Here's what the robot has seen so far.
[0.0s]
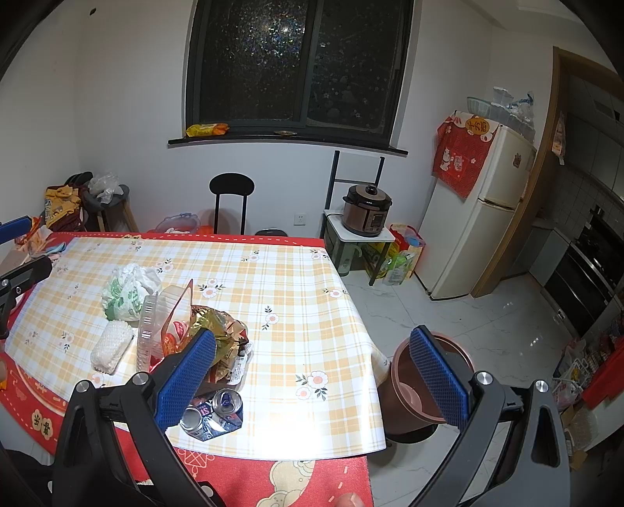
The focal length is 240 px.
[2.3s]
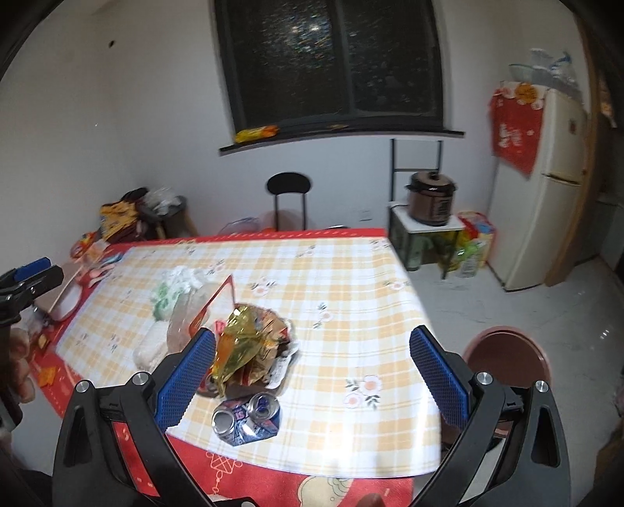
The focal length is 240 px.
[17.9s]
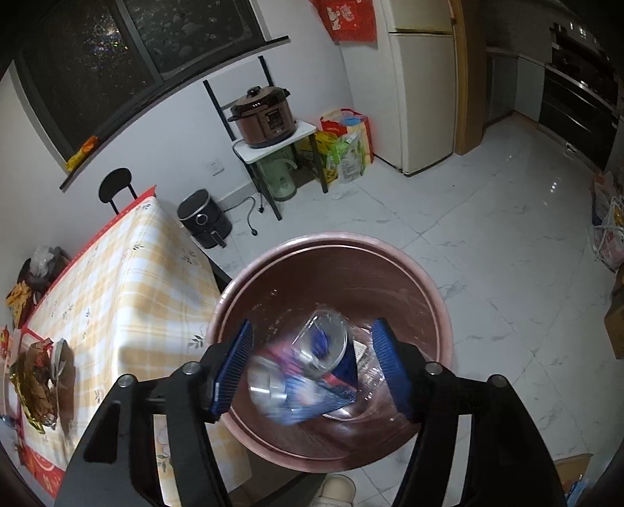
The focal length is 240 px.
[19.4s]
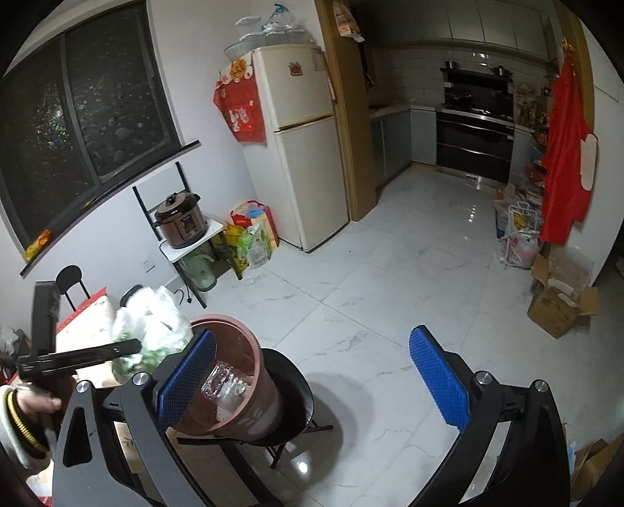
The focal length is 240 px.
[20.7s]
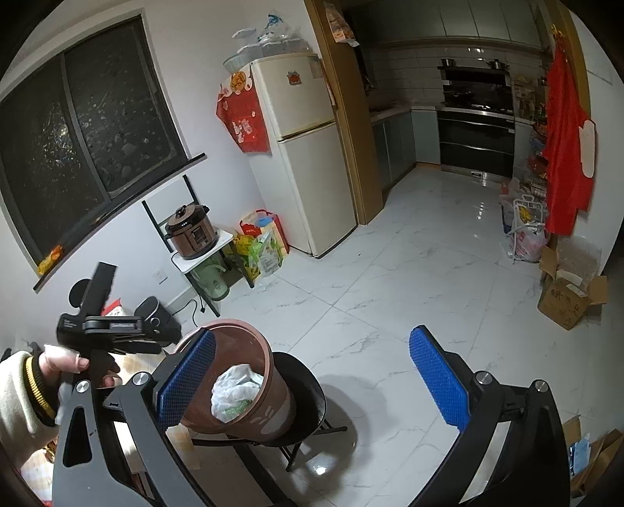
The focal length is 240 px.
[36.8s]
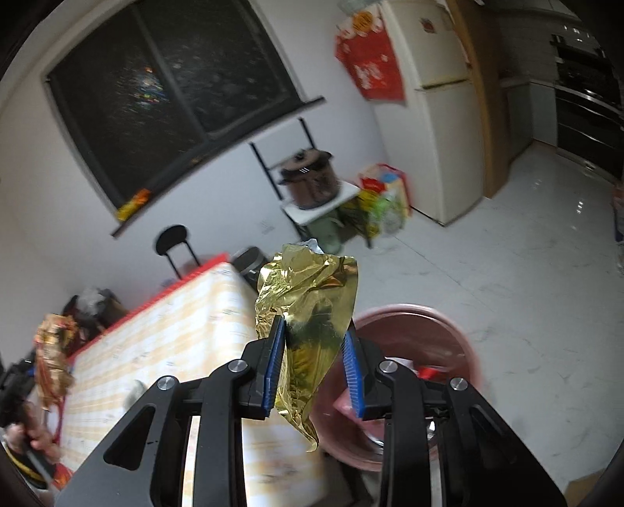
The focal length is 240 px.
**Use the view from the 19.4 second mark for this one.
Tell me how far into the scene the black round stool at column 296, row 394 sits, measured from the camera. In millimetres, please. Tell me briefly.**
574 mm, roughly.

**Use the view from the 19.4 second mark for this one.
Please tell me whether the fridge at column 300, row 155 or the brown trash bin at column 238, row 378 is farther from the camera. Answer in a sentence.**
That would be the fridge.

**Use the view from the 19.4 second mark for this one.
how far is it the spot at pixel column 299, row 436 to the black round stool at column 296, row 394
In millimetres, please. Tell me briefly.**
Best guess: 430 mm.

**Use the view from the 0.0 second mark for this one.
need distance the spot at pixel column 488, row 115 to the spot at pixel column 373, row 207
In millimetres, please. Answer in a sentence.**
They're about 1028 mm apart.

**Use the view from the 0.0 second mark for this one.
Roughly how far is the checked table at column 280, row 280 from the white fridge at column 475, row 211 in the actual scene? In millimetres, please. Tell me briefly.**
Around 1293 mm, point to point.

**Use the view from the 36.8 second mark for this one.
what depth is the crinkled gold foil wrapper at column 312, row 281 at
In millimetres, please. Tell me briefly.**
About 124 mm from the camera.

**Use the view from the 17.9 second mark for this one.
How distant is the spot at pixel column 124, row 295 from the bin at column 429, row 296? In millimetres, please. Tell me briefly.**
About 363 mm apart.

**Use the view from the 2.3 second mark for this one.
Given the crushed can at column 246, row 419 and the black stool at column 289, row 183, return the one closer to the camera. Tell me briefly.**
Looks like the crushed can.

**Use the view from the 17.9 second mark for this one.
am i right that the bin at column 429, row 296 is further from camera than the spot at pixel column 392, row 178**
Nope

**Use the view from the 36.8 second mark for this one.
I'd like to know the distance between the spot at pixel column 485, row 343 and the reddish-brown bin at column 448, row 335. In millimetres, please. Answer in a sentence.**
I'd say 774 mm.

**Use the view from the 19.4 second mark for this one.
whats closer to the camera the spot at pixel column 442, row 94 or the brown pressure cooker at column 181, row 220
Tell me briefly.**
The brown pressure cooker at column 181, row 220, it seems.

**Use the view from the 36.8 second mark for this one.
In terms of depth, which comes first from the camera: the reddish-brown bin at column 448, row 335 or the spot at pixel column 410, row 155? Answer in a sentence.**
That's the reddish-brown bin at column 448, row 335.

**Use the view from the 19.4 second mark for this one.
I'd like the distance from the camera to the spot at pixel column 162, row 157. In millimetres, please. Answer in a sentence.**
I'd estimate 1277 mm.

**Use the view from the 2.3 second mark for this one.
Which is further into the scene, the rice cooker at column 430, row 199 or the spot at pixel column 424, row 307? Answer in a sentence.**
I think the spot at pixel column 424, row 307.

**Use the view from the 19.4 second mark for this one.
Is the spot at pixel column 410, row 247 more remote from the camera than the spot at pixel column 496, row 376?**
Yep

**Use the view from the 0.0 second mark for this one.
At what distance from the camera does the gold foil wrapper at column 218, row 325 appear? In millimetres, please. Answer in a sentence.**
The camera is 339 mm from the gold foil wrapper at column 218, row 325.

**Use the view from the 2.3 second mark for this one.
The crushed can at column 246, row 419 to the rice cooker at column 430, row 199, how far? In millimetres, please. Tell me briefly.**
Approximately 1229 mm.

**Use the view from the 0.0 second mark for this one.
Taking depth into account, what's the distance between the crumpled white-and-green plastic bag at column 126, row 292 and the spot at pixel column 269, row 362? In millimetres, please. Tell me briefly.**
Roughly 354 mm.

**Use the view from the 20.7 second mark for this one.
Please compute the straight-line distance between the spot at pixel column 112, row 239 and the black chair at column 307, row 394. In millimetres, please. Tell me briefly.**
Roughly 1490 mm.

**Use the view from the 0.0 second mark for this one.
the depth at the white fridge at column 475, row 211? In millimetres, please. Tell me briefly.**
Around 1205 mm.

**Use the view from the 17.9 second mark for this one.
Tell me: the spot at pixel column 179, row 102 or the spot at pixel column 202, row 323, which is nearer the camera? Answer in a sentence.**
I'd say the spot at pixel column 202, row 323.

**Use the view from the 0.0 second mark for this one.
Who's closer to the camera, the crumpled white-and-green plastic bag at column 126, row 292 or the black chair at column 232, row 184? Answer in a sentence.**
It looks like the crumpled white-and-green plastic bag is nearer.

